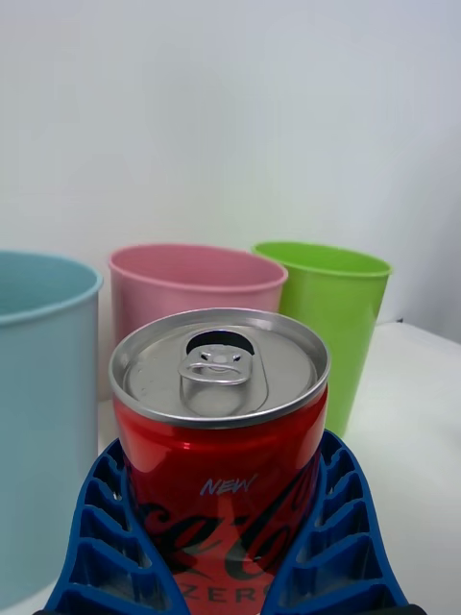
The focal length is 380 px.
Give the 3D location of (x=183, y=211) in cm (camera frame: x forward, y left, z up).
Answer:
(47.5, 5.7, 12.3)

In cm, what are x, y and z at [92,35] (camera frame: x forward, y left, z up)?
(37.6, 13.7, 27.6)

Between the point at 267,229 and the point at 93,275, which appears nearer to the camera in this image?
the point at 93,275

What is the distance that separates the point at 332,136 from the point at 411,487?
493mm

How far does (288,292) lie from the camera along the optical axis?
1.280ft

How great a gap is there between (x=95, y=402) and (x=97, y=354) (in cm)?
3.9

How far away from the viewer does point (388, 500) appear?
0.383 meters

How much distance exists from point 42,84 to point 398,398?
602mm

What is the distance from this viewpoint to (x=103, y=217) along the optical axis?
422 millimetres

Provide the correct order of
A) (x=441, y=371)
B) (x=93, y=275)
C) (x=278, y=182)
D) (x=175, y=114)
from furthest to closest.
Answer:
1. (x=441, y=371)
2. (x=278, y=182)
3. (x=175, y=114)
4. (x=93, y=275)

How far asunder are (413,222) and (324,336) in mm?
508

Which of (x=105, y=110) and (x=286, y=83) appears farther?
(x=286, y=83)

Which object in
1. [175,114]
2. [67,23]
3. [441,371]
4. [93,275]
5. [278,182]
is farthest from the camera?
[441,371]

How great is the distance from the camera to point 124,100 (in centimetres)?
40.4

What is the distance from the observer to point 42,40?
0.355 m

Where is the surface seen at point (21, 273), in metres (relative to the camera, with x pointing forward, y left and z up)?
(0.323, 0.179, 0.031)

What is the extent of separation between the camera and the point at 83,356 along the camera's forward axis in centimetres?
24.8

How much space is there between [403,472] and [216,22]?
1.835 feet

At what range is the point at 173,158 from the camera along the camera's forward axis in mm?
449

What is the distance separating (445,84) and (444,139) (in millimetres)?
98

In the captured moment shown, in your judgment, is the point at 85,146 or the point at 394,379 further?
the point at 394,379

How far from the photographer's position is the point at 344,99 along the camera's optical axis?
0.567 metres

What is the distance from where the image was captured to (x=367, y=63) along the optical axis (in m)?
0.568
